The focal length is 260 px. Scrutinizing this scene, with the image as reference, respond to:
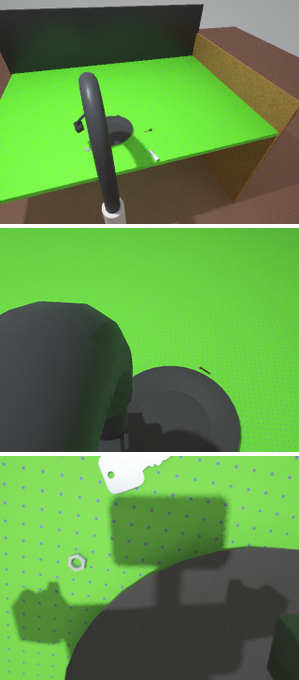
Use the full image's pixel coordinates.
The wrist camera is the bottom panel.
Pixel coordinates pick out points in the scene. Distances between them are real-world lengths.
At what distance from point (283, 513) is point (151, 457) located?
0.271ft

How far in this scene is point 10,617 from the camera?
179 millimetres

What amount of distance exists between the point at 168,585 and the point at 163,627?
0.033 m

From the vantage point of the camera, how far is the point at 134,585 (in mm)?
152

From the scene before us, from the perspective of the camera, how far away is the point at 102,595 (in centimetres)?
17.3

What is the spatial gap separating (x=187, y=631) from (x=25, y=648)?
0.115 metres

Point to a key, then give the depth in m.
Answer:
(126, 470), 0.142 m

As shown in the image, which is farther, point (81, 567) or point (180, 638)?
point (180, 638)

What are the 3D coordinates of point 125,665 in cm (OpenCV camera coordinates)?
(-1.7, 6.8, 18.4)

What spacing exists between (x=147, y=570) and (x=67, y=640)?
0.255ft

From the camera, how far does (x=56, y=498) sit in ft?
0.492

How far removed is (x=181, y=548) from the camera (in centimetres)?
16.2

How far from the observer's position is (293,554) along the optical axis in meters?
0.146

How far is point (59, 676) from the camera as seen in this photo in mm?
198

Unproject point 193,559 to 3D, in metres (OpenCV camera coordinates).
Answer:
(0.024, -0.005, 0.147)

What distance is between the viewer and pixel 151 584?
0.502ft

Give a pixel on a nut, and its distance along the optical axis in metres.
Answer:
(73,565), 0.162 metres

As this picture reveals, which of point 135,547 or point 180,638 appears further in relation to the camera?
point 180,638
